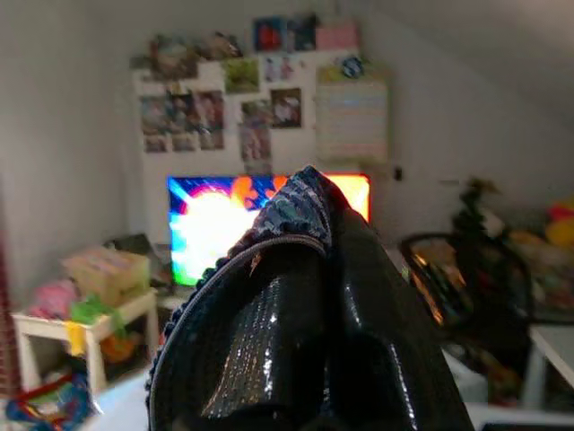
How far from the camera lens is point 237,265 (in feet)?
0.221

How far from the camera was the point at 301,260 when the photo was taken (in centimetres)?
6.8

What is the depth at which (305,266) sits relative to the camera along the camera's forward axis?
0.066 metres

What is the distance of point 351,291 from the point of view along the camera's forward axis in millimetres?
62

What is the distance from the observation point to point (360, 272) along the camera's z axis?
6.5 cm

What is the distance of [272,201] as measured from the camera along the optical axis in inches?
3.44

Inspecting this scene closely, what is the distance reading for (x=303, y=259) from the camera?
0.068 m
